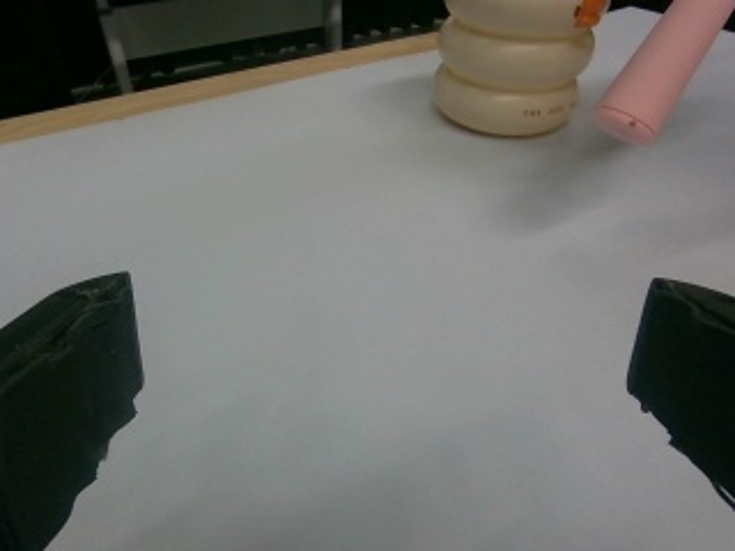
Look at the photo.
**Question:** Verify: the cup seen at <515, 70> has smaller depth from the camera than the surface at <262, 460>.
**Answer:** no

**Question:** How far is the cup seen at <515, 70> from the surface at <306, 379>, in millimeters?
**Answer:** roughly 240 millimeters

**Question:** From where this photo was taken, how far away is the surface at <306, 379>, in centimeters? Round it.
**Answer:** roughly 20 centimeters

